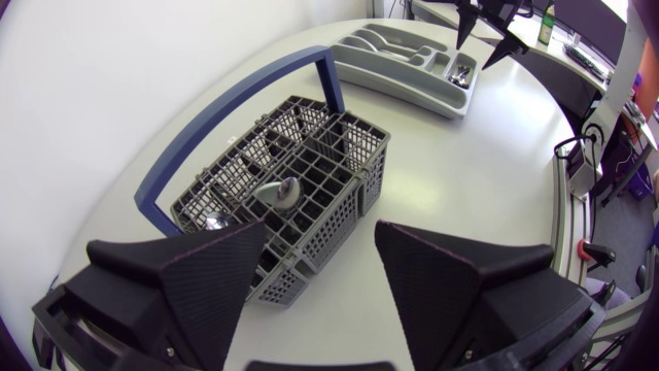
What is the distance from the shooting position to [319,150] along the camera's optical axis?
0.797 feet

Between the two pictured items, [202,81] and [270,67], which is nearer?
[270,67]

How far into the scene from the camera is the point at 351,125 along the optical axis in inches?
10.28

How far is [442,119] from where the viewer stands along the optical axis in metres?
0.400

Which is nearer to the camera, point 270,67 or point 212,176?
point 270,67

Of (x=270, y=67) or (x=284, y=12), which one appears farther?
(x=284, y=12)

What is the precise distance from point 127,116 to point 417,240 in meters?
0.670

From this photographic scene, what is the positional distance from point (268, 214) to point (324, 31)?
2.486 ft

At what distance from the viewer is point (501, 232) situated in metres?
0.255

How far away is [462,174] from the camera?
0.324 m

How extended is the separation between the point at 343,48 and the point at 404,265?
0.545 meters

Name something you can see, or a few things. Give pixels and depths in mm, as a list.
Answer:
- bench (443,155): 352 mm

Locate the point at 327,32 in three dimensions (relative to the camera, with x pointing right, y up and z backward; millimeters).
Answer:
(29, 480, -727)

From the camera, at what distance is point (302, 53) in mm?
185

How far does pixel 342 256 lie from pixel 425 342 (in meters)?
0.231

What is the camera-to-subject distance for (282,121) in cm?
29.6

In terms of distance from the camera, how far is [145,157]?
0.478 m

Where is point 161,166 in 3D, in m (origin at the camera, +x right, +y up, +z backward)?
(-0.104, 0.001, -0.128)
